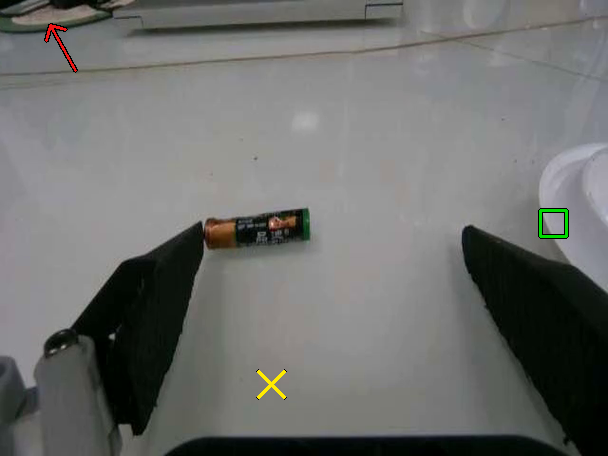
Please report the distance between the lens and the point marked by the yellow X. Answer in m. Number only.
0.095
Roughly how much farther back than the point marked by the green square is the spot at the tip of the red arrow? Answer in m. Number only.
0.264
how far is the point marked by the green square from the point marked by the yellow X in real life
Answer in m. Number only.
0.117
